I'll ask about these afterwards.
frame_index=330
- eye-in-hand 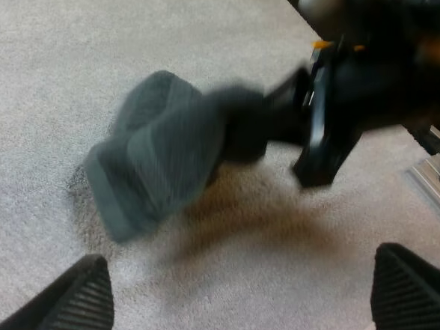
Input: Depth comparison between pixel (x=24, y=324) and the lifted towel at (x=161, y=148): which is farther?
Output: The lifted towel at (x=161, y=148) is further away.
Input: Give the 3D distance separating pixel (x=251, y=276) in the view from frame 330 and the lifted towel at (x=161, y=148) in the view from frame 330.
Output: roughly 18.8 cm
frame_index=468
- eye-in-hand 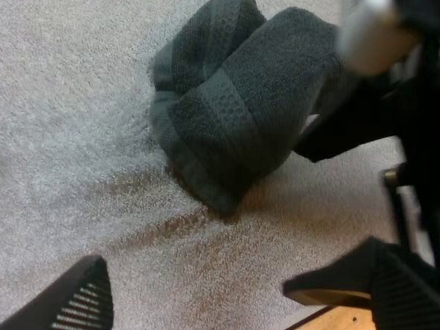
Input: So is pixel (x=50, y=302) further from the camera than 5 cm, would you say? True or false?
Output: True.
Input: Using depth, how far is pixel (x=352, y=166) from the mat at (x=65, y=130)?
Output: Approximately 26.6 cm.
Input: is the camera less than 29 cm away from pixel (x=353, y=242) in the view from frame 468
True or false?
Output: False.
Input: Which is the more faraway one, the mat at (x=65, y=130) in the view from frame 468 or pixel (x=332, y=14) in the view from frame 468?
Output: The farther one is pixel (x=332, y=14) in the view from frame 468.
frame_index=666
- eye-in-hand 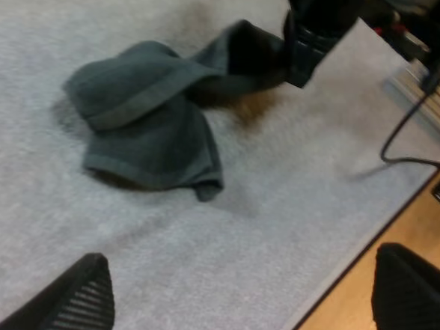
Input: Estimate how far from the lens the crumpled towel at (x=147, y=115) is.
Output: About 40.4 cm from the camera.
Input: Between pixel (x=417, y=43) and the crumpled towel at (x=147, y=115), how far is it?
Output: They're about 98.3 cm apart.
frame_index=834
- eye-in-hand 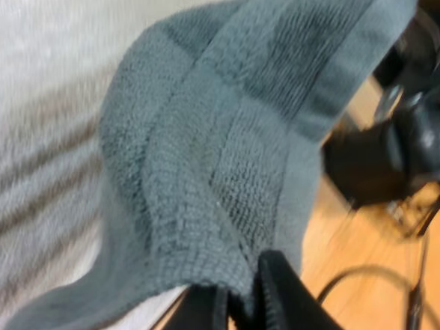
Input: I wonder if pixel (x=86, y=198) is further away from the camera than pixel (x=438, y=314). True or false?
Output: False.
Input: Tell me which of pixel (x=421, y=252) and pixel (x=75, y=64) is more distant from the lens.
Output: It would be pixel (x=421, y=252).
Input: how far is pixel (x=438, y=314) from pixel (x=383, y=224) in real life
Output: It's about 14.7 cm.
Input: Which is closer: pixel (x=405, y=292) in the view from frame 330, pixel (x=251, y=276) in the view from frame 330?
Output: That's pixel (x=405, y=292) in the view from frame 330.
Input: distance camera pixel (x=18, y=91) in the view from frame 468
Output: Close to 35.2 cm.
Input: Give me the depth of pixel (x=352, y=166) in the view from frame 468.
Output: 44.4 cm, roughly.
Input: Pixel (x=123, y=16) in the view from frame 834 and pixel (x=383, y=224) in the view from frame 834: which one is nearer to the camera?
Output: Pixel (x=123, y=16) in the view from frame 834 is the nearer one.
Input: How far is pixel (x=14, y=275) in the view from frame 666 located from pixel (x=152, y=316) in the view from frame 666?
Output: Somewhere around 10.5 cm.
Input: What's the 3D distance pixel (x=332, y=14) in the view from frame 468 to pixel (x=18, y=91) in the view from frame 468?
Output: My estimate is 35.1 cm.
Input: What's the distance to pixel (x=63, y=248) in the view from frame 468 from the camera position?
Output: Roughly 31.6 cm from the viewpoint.
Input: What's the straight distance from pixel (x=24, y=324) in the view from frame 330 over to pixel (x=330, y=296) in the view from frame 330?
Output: 43.0 cm or so.
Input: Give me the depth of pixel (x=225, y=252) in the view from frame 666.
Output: 39.8 cm, roughly.
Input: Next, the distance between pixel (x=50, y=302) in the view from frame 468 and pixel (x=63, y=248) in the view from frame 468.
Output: About 25.2 cm, straight-line.
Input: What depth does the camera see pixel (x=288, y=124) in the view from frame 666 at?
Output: Its depth is about 51.3 cm.
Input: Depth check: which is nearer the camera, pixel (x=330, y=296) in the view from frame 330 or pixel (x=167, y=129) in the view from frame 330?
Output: Going with pixel (x=167, y=129) in the view from frame 330.
